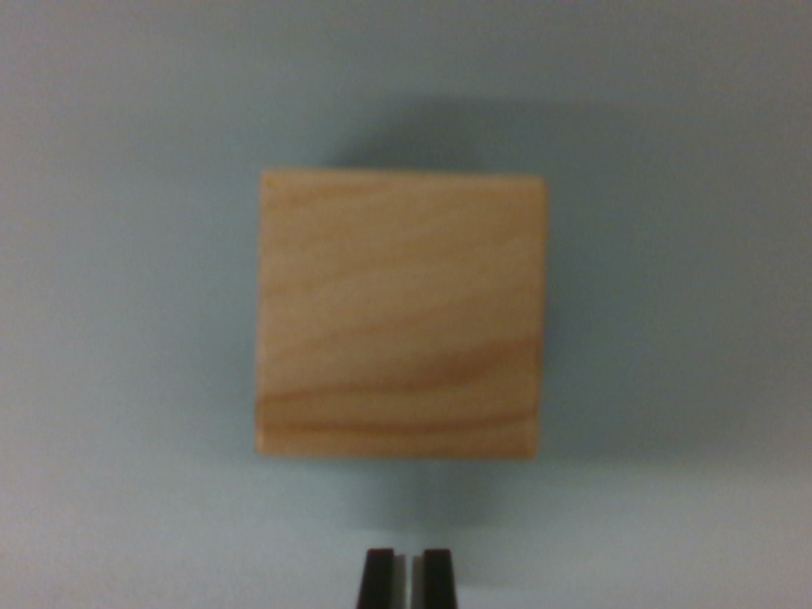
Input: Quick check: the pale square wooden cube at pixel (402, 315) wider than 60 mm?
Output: no
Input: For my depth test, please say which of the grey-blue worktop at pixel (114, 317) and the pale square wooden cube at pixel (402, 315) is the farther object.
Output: the grey-blue worktop
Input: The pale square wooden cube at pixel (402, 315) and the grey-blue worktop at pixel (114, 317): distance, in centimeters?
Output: roughly 7 cm
